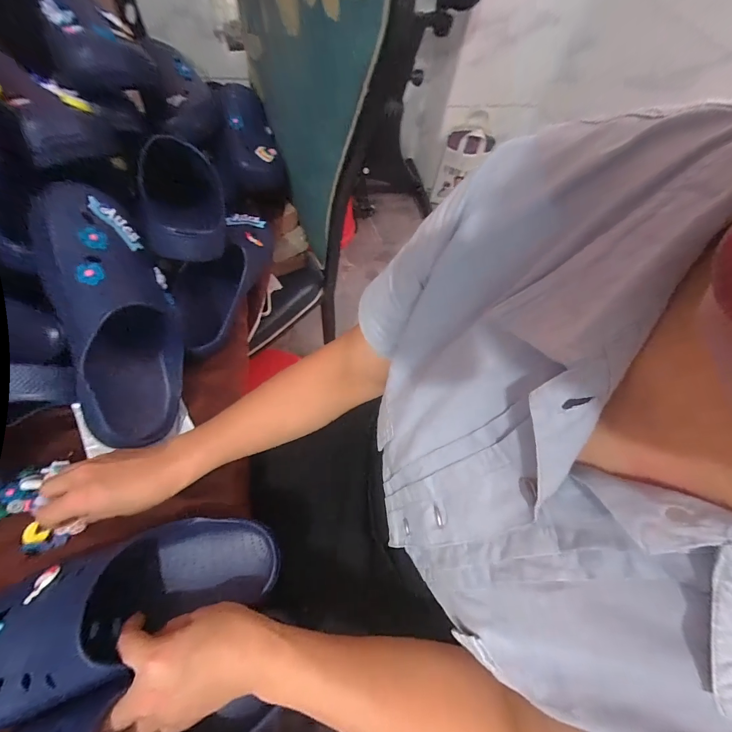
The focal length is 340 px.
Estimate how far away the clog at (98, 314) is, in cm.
39.0
